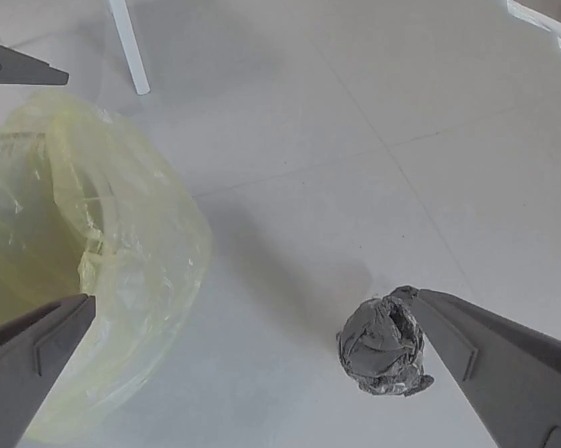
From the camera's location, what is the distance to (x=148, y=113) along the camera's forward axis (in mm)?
572

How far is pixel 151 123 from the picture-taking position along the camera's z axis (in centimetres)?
56.1

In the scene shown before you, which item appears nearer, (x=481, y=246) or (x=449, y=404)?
(x=449, y=404)

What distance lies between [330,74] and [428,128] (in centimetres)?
21.6

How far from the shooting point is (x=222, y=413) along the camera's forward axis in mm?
379

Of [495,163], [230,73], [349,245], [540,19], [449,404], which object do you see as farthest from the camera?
[540,19]

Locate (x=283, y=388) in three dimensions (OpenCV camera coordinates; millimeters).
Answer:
(5, 189, 395)

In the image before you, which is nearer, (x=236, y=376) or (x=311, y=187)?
(x=236, y=376)

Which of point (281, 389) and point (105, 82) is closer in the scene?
point (281, 389)

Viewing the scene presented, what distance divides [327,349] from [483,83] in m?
0.617

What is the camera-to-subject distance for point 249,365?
0.405m

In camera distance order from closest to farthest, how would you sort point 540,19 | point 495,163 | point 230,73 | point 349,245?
1. point 349,245
2. point 495,163
3. point 230,73
4. point 540,19

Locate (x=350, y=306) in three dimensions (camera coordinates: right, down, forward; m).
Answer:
(0.087, 0.104, 0.440)

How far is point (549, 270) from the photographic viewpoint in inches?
18.18

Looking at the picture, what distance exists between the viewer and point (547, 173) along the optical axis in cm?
54.0

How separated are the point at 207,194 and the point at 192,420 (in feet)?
0.970

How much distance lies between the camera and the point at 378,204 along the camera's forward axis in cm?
50.8

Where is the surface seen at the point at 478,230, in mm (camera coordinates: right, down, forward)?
(293, 22, 491)

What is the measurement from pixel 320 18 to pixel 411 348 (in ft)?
2.452

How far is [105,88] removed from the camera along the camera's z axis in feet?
1.963

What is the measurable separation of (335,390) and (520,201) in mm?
407

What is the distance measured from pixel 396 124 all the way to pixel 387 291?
11.67 inches

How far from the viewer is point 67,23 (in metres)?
0.710
